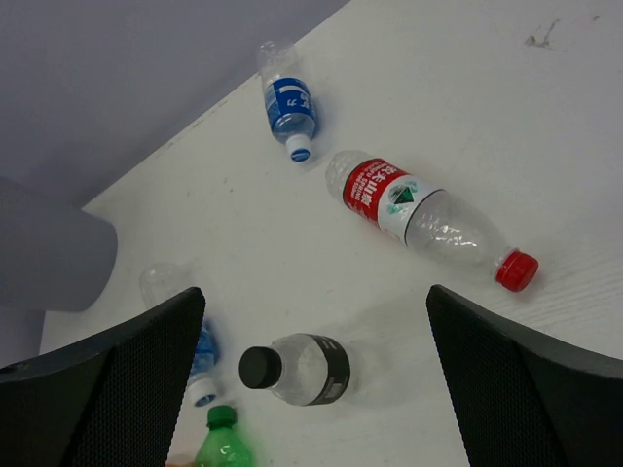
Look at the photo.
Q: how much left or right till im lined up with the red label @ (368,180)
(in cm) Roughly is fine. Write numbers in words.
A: Right by five centimetres.
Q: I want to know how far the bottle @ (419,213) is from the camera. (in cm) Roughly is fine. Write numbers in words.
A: Thirty-four centimetres.
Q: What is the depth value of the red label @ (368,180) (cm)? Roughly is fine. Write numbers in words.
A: Thirty-eight centimetres.
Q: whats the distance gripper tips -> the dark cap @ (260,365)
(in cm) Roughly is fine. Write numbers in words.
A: Seventeen centimetres.
